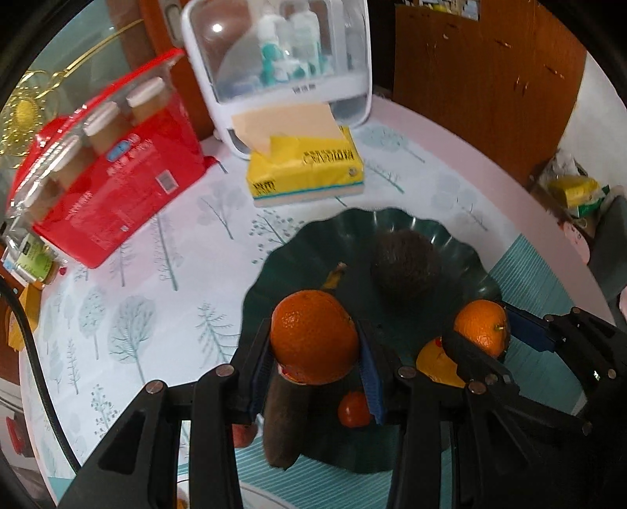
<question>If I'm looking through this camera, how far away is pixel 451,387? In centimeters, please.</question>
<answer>6.7 cm</answer>
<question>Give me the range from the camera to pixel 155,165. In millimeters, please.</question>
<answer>261 mm</answer>
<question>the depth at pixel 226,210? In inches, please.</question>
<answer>11.7 in</answer>
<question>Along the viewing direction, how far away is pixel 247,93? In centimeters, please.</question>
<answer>24.3 cm</answer>
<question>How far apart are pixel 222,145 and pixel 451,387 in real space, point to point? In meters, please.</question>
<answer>0.468 m</answer>
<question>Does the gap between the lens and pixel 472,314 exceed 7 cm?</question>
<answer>Yes</answer>
